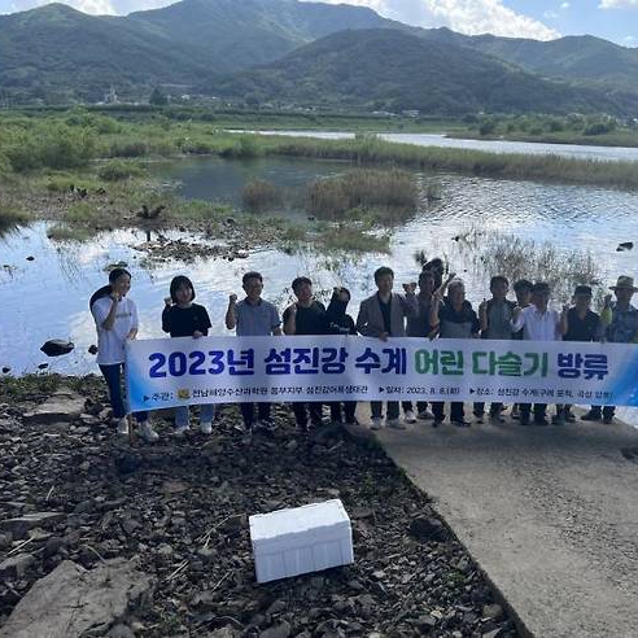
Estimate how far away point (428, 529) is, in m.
6.871
